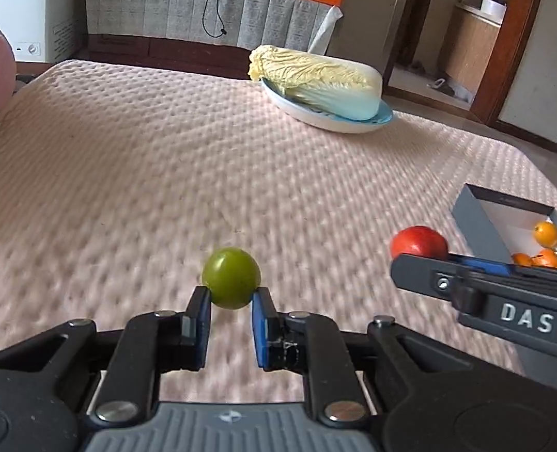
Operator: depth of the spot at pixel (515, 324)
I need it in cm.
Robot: 11.0 centimetres
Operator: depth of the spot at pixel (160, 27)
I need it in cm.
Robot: 158.8 centimetres
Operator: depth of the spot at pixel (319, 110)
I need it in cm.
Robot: 54.2 centimetres
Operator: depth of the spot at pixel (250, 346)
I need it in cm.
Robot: 23.5 centimetres
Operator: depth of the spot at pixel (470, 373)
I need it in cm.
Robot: 6.9 centimetres
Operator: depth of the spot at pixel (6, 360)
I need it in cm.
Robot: 6.9 centimetres
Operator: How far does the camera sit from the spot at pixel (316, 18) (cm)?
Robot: 161.0 centimetres
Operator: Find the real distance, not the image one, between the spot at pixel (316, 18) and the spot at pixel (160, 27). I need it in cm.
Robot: 73.8 centimetres
